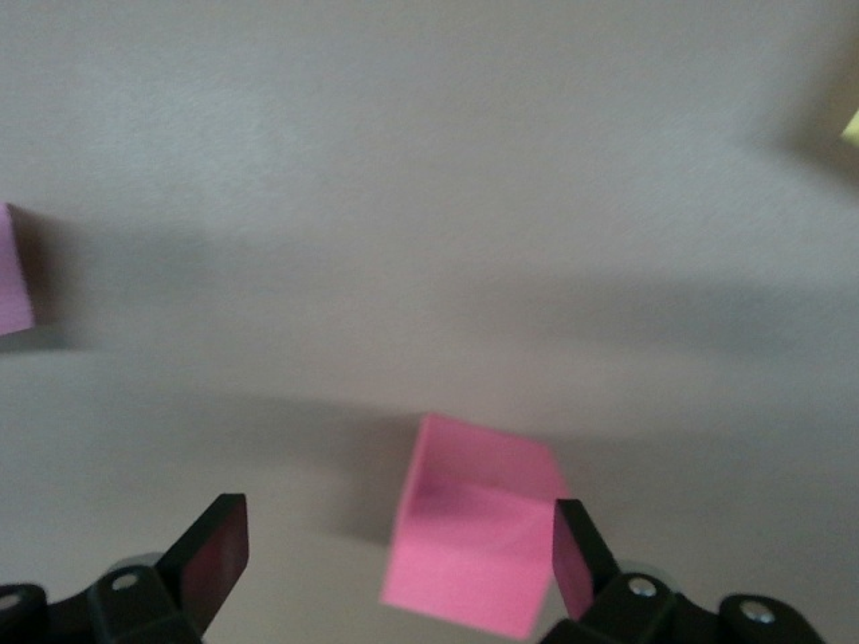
Q1. I'm the arm. In my wrist camera, how far is the red block seen at [477, 526] above or below where I'm pointing?
A1. Go 1.4cm down.

Q2. In which lateral direction, left or right, does the red block seen at [477, 526] sit relative to the gripper?
A2. The answer is right.

Q3. How much further along its pointing direction must the tool tip go to reach the level of the red block seen at [477, 526]?
A3. Approximately 2.8cm.

